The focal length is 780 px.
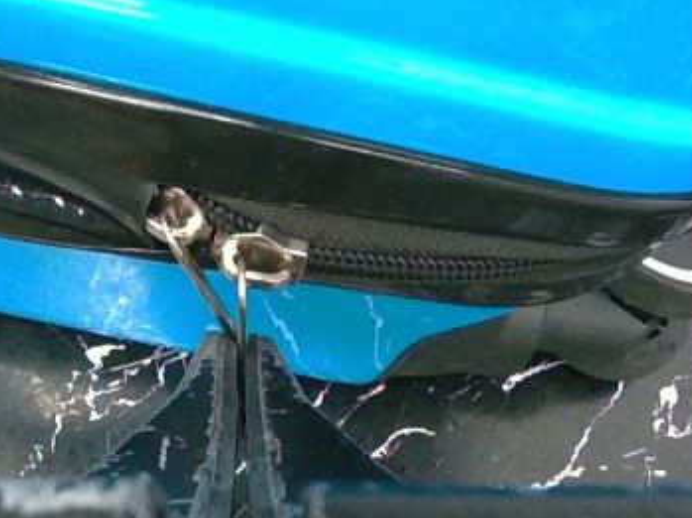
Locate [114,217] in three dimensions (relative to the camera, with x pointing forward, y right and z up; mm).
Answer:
(131, -40, 7)

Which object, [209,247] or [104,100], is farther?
[209,247]

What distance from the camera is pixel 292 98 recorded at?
11.2 centimetres

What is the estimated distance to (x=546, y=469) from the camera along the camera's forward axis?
25.5 centimetres

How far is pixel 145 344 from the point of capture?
0.24m

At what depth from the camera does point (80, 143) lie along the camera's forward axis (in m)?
0.12

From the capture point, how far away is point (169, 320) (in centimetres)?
20.1

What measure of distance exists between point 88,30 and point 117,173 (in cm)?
2.6

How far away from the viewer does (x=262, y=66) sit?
0.11 metres

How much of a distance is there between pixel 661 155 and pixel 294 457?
0.239ft

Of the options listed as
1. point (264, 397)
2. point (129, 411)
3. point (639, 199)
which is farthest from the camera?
point (129, 411)

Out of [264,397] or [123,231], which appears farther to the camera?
[123,231]

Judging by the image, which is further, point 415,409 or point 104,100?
point 415,409

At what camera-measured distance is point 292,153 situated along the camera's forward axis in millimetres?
118

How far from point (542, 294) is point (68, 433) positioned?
0.472 ft

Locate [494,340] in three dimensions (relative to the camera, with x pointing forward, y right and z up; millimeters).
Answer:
(218, 40, -22)

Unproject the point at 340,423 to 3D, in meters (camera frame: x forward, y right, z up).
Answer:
(0.099, -0.001, -0.021)

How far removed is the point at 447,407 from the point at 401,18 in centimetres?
17.3

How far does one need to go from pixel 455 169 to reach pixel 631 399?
184 mm

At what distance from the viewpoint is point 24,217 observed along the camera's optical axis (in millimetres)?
135

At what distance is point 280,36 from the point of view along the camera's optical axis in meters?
0.10

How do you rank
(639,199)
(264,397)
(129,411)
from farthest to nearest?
(129,411)
(639,199)
(264,397)
